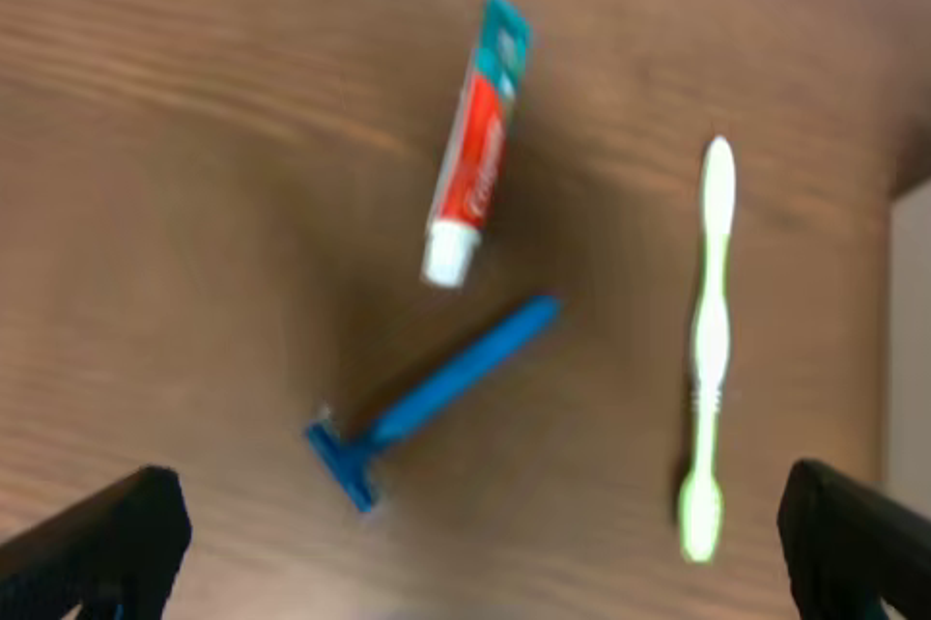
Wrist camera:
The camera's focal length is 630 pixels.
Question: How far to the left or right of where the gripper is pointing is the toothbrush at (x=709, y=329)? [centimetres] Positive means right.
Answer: 10.7

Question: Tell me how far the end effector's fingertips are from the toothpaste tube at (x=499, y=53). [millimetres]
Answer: 244

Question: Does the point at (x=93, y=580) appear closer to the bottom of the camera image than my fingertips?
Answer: yes

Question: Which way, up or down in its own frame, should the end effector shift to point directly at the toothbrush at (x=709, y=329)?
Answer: down

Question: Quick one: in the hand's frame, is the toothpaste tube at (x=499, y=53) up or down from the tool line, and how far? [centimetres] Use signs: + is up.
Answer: 3.6

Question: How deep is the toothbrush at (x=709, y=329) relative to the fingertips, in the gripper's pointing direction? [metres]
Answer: 0.168

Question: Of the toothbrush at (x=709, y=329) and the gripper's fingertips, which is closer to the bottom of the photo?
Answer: the gripper's fingertips

